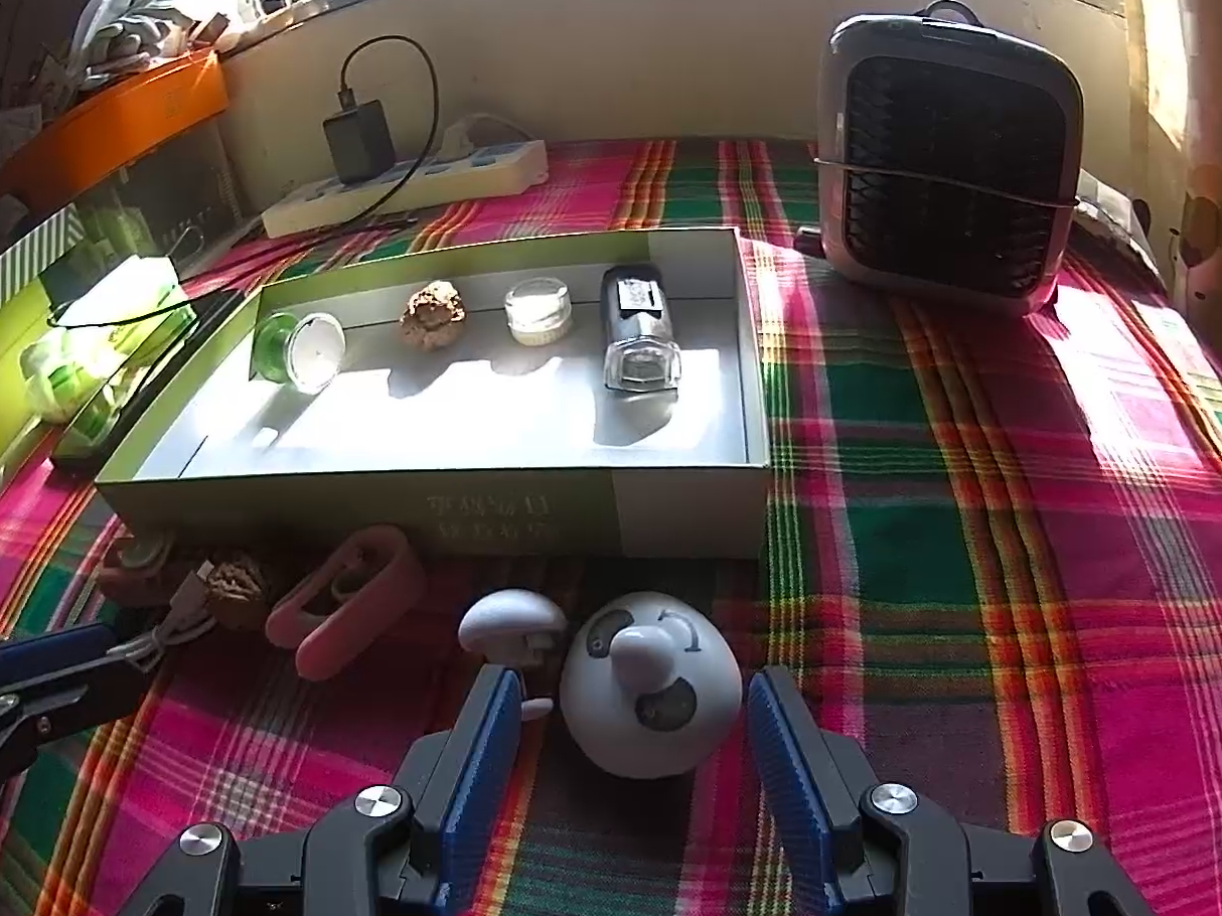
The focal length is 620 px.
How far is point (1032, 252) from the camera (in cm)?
20.3
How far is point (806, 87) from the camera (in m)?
0.417
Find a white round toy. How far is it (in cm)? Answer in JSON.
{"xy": [646, 678], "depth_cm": 12.5}
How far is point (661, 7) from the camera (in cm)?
38.3
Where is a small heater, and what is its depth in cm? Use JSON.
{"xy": [948, 129], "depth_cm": 18.5}
